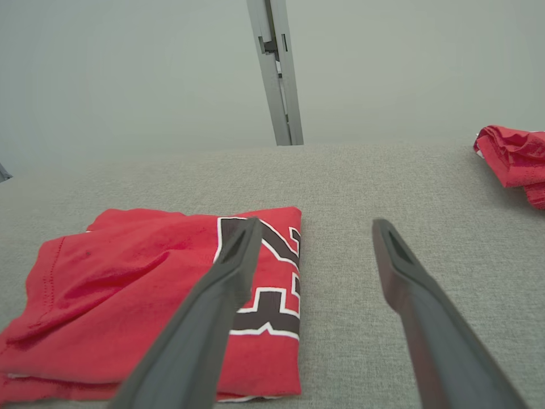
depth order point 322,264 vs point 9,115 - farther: point 9,115
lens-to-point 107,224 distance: 11 inches
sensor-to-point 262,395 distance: 6 inches
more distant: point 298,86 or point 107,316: point 298,86
